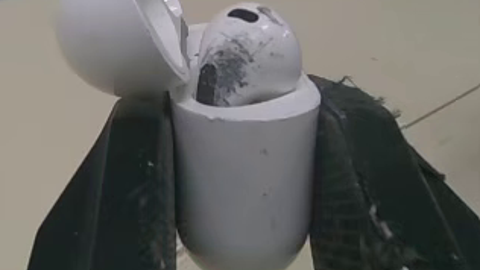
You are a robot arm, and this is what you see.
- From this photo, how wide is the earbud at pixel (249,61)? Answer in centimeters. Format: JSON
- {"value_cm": 1.3}
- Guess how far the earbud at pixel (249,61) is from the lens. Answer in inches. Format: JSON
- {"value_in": 3.1}
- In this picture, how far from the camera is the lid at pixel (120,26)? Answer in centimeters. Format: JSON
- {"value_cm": 7.6}
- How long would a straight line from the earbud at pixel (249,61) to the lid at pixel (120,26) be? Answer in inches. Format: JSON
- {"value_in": 0.7}
